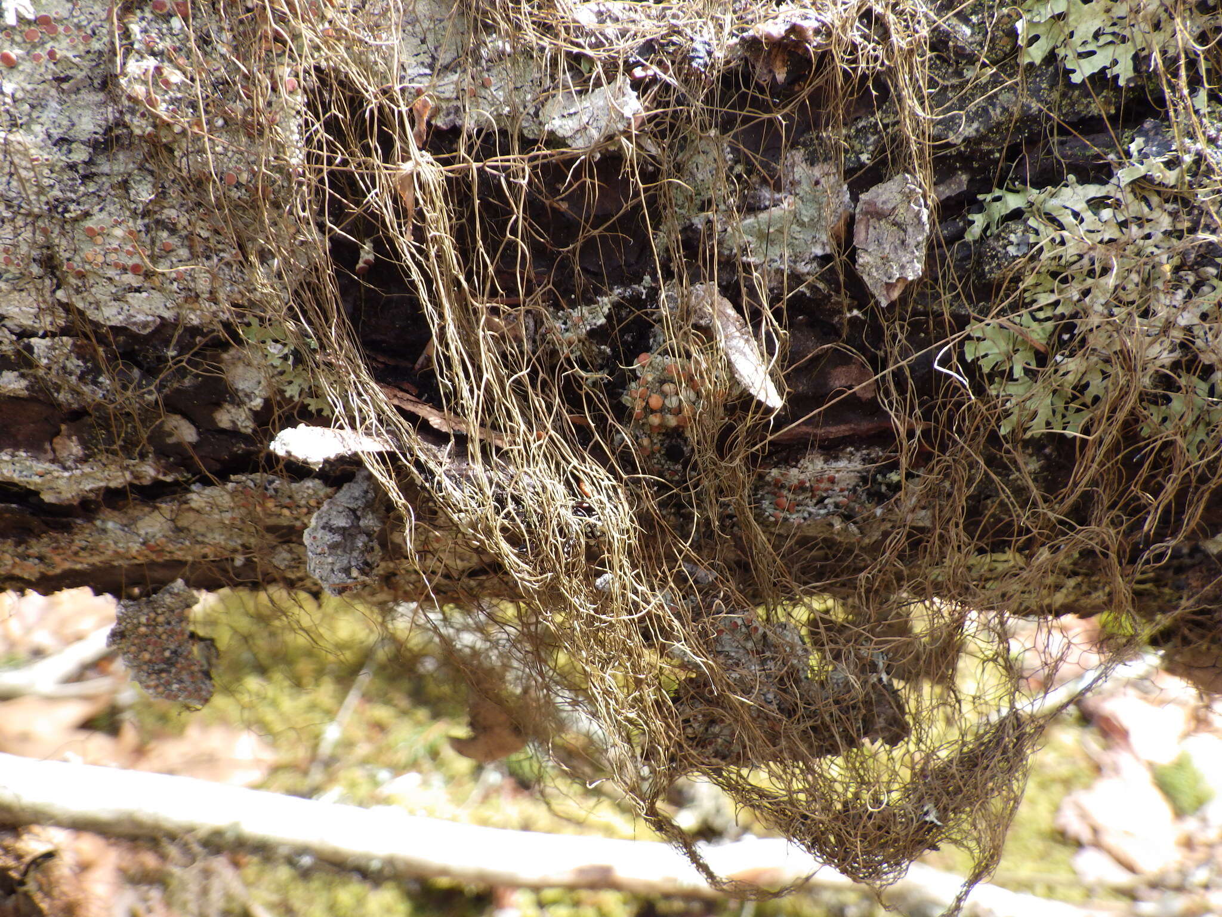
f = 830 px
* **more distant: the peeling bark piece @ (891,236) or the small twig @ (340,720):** The small twig.
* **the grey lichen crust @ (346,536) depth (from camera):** 12.9 cm.
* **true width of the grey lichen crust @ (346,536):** 1.2 cm.
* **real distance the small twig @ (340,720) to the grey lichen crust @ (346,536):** 9.0 cm.
